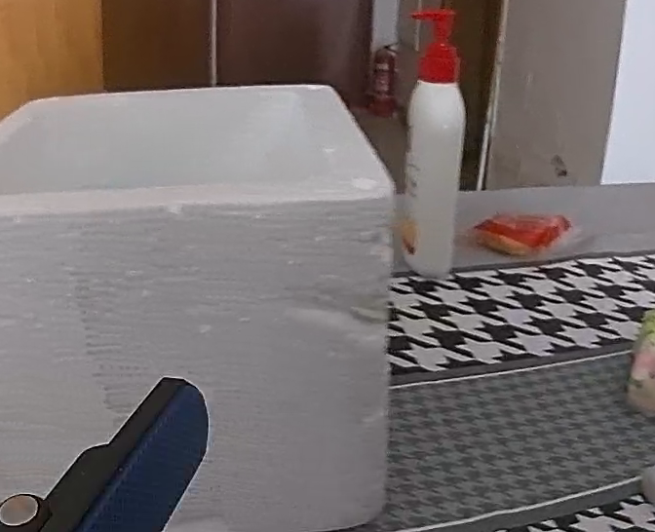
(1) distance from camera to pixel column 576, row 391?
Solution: It's about 32.6cm away.
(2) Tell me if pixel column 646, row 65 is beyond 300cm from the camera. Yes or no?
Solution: No
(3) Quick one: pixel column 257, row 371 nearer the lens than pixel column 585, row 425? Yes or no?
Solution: Yes
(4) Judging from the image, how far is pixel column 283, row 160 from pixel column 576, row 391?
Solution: Close to 21.3cm.
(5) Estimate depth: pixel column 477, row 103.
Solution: Somewhere near 276.6cm.
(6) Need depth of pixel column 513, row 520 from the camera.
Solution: Approximately 24.9cm.
